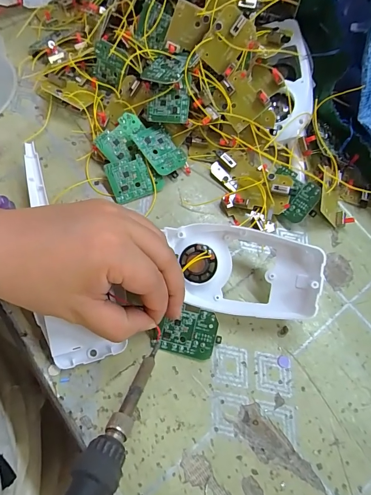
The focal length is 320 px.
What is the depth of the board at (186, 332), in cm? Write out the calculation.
Opposite edges: (160, 339), (221, 339)
Physical size ≈ 4.2 cm
Apparent size = 221 − 160 = 61 px
Distance = focal length × physical size ÷ apparent size = 320 × 4.2 ÷ 61 = 22.0 cm
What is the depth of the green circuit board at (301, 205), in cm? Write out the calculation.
Opposite edges: (316, 184), (287, 220)
Physical size ≈ 3.7 cm
Apparent size = √((316 − 287)² + (220 − 184)²) = 46 px
Distance = focal length × physical size ÷ apparent size = 320 × 3.7 ÷ 46 = 25.7 cm
